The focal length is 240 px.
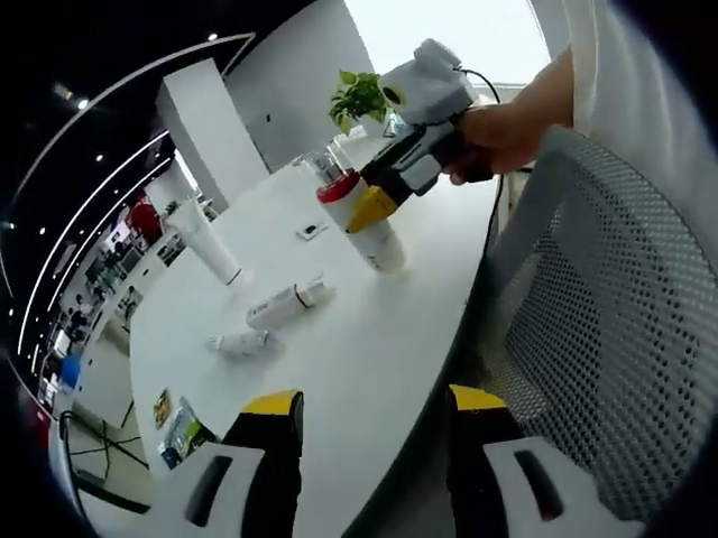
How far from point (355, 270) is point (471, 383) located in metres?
0.20

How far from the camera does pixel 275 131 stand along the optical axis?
103.96 inches

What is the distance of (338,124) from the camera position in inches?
38.98

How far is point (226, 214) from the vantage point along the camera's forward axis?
90.6 centimetres

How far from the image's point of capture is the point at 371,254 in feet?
0.83

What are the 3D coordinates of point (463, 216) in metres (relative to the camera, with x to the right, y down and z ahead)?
(0.137, -0.098, 0.320)

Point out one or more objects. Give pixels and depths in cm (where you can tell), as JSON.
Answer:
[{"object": "white table", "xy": [370, 336], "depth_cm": 23.4}, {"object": "mesh chair", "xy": [607, 336]}]

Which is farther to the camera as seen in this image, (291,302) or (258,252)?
(258,252)

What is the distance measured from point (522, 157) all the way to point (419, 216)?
7.72 inches

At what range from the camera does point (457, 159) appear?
0.645 ft

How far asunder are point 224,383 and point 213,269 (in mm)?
189

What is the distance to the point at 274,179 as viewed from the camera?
99.9cm

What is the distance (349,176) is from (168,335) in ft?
1.71

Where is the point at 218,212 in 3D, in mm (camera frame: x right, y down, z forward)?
(-1957, -916, 2500)

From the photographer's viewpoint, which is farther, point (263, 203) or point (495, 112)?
point (263, 203)

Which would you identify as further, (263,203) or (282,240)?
(263,203)

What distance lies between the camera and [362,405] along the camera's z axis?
18.6 centimetres

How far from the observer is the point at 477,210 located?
1.059 feet
